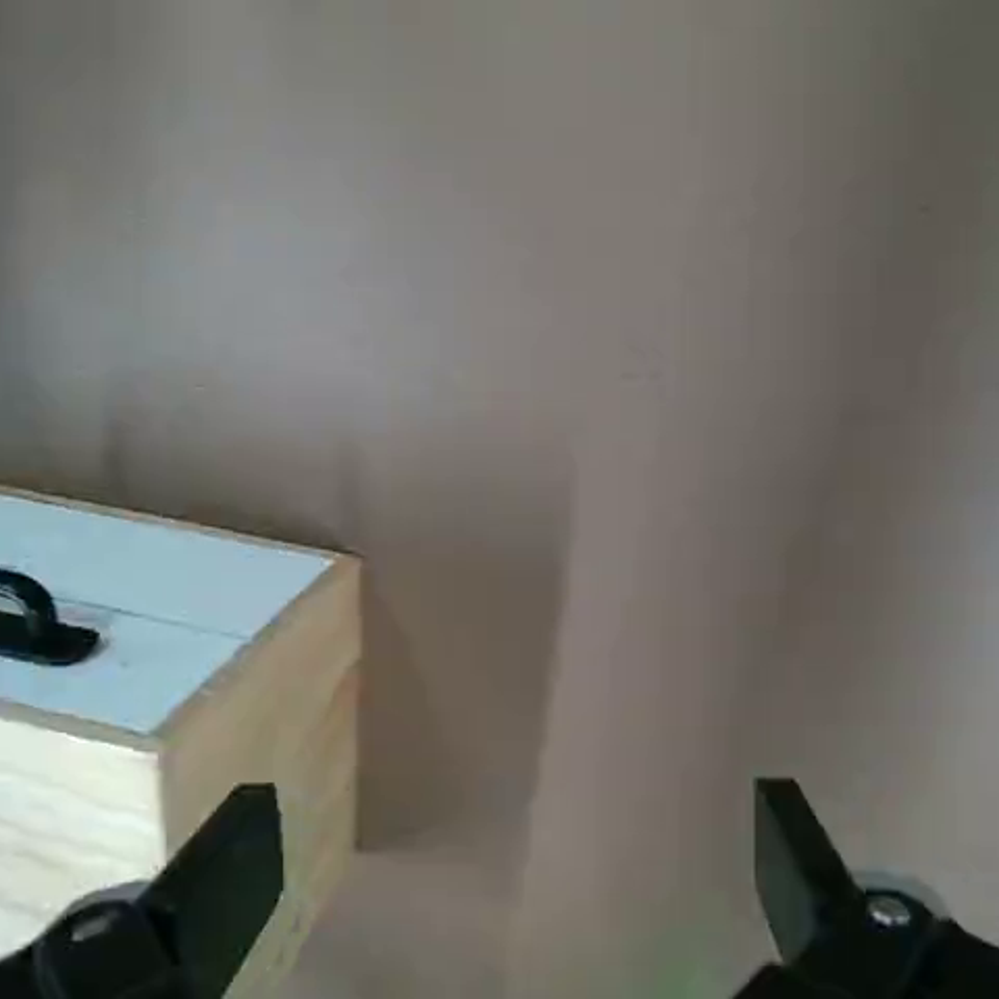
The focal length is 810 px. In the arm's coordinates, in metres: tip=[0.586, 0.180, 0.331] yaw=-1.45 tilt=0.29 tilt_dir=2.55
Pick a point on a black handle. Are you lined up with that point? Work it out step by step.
Black handle: at (32, 635)
Going straight down, the gripper lands at: (664, 413)
Error right in the image: about -0.290 m
Error up in the image: about -0.083 m
Image right, in the arm's axes = (cos(yaw), sin(yaw)) = (cos(-1.45), sin(-1.45)) = (0.121, -0.993)
Image up, in the arm's axes = (-sin(yaw), cos(yaw)) = (0.993, 0.121)
Move = error right * image right + error up * image up = -0.290 * (0.121, -0.993) + (-0.083) * (0.993, 0.121) = (-0.118, 0.278) m
Goal = tip + move = (0.586, 0.180) + (-0.118, 0.278) = (0.468, 0.458) m
Distance to move = sqrt((-0.118)^2 + 0.278^2) = 0.302 m
Lined up (within 0.02 m)? 0.302 >= 0.02, so no
